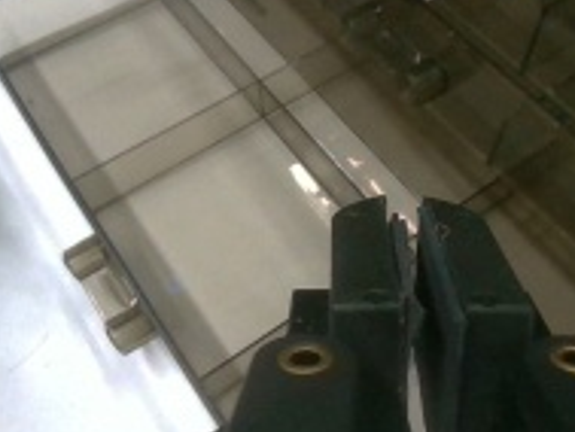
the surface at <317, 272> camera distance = 8 inches
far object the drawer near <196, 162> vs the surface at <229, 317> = The drawer near <196, 162>
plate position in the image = Not in frame
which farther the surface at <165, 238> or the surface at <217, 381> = The surface at <165, 238>
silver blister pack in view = NO
